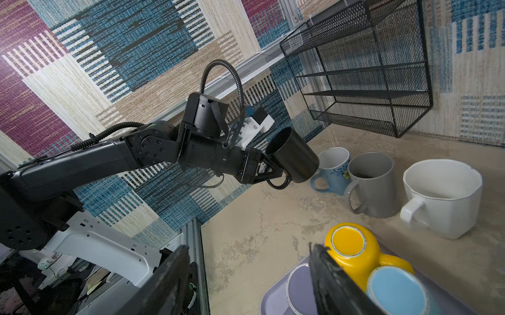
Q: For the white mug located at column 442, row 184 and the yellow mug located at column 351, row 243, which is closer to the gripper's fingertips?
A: the yellow mug
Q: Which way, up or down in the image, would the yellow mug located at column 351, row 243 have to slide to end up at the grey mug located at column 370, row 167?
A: up
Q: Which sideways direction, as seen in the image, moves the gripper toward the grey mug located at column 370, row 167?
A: right
